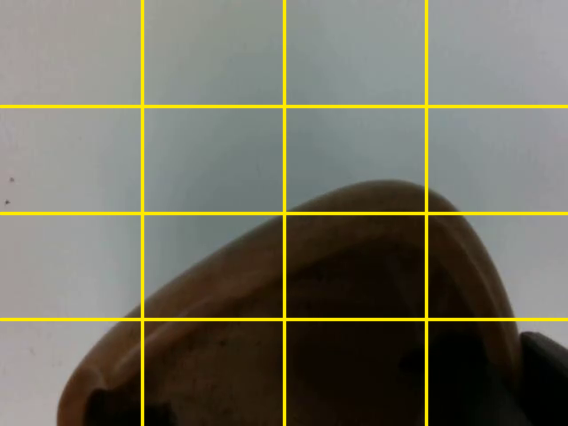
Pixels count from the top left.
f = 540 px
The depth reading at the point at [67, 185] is 26 cm.
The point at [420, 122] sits 28 cm from the camera.
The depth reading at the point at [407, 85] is 28 cm.
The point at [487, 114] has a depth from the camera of 28 cm.
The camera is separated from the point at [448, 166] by 27 cm.
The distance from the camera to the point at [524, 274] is 26 cm.
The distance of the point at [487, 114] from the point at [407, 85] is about 4 cm.
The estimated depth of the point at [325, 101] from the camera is 28 cm.
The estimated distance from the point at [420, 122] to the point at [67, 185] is 18 cm.
